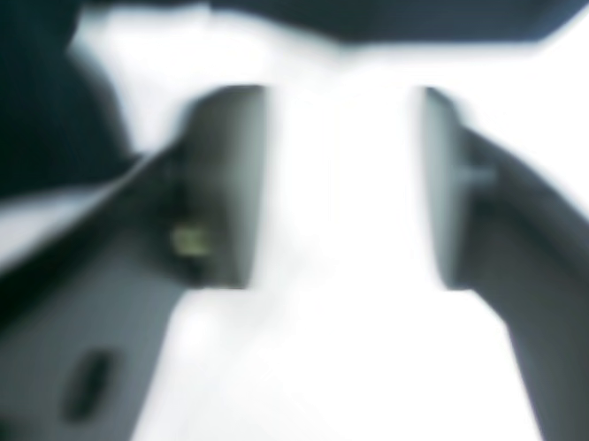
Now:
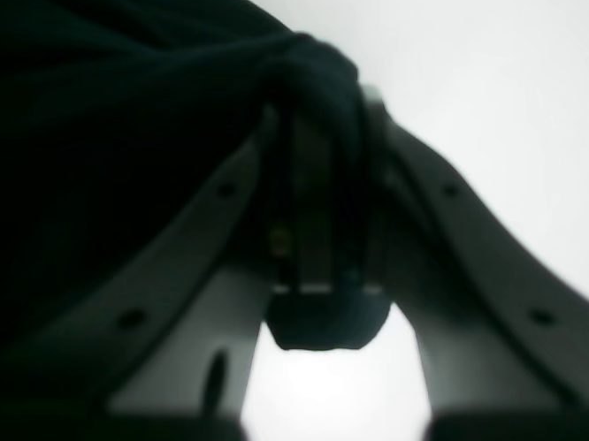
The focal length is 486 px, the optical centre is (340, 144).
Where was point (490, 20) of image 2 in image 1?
out of view
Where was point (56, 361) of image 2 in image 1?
on the gripper
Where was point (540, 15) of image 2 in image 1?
out of view
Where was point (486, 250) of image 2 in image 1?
on the gripper
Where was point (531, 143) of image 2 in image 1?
out of view
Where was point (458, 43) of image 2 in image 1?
out of view
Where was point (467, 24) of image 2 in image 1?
out of view
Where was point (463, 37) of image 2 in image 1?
out of view
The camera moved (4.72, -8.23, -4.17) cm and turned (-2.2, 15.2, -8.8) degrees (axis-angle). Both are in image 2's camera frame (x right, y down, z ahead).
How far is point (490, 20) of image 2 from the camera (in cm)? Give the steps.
Same point in image 1: out of view, so can't triangulate
Depth ~ 32.2 cm
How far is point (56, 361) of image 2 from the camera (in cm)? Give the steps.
Same point in image 1: it moves with the camera, so can't triangulate
Depth ~ 5.1 cm
